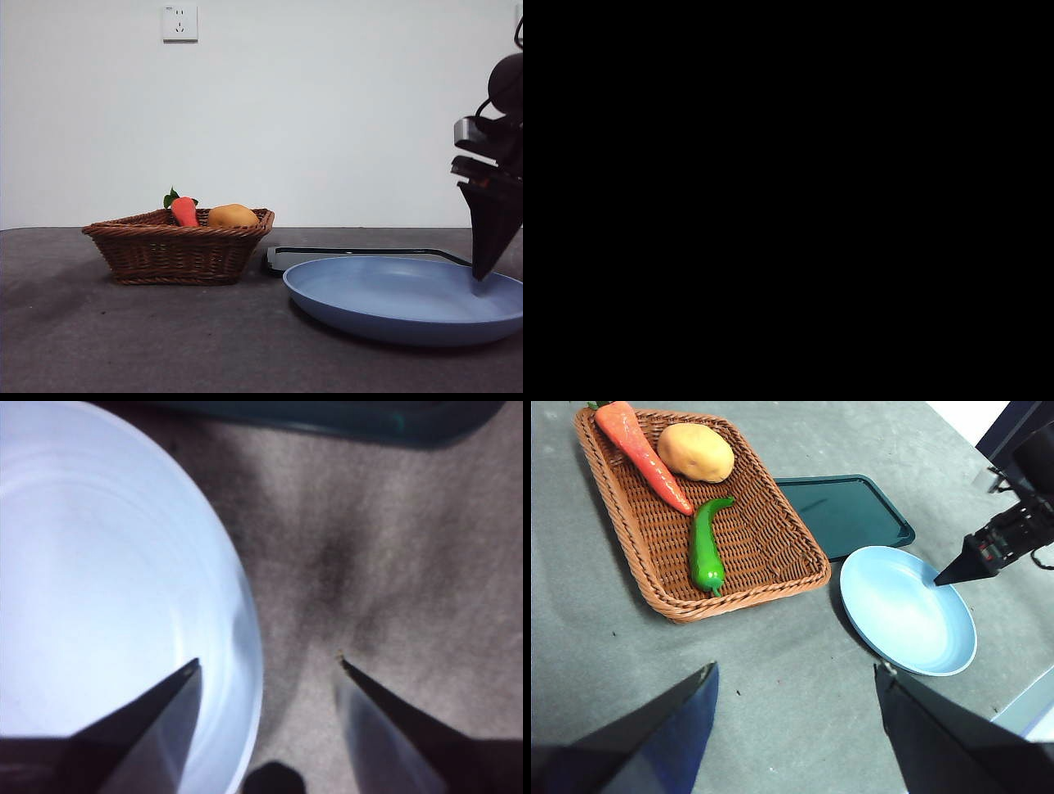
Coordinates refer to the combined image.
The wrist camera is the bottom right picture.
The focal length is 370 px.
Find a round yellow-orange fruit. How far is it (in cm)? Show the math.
Position in the image: (697, 451)
Endpoints: (688, 478), (705, 425)
Span in the image = √((705 − 688)² + (478 − 425)²) = 56 px
True span ≈ 6.5 cm
Distance from the camera = focal length × true span / span in the image = 370 × 6.5 / 56 = 42.9 cm
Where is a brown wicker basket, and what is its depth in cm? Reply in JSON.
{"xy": [777, 586], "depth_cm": 35.1}
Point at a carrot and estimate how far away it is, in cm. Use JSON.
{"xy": [645, 456], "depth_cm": 40.3}
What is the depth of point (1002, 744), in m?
0.072
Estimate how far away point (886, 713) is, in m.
0.119
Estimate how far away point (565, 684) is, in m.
0.293
